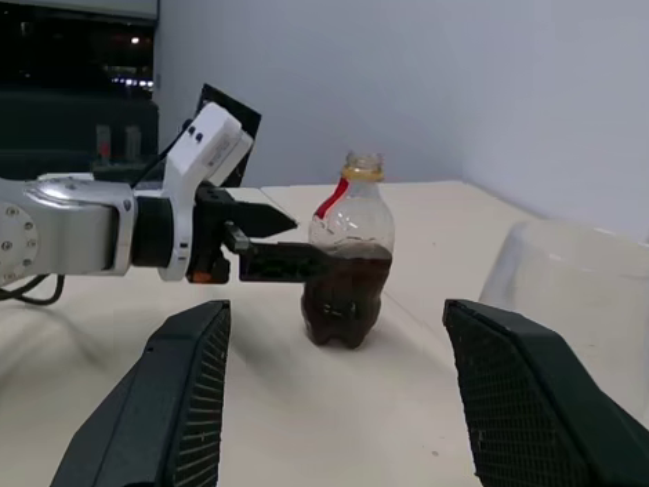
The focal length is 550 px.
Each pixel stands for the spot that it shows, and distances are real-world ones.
The Euclidean distance from point 292,334 to point 61,211 measures 8.3 inches.
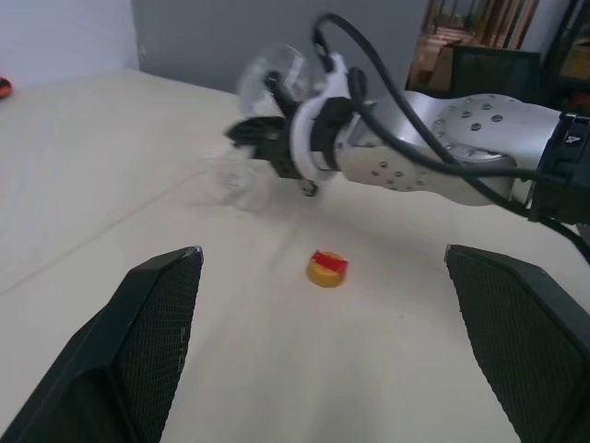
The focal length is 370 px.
The Euclidean distance from point 564,141 to point 432,139 measures 2.7 inches.
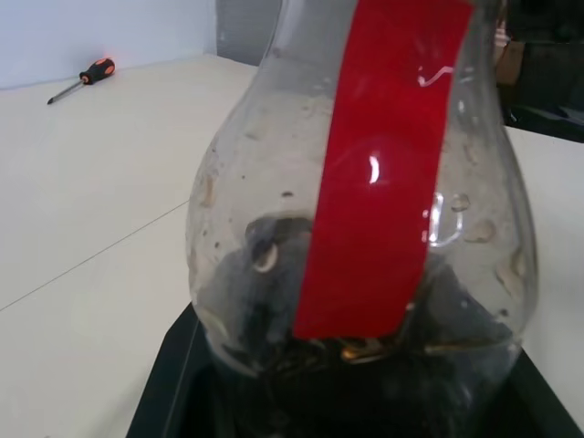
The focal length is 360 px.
The Euclidean distance from point 92,245 to point 121,228 measures 1.1 inches.
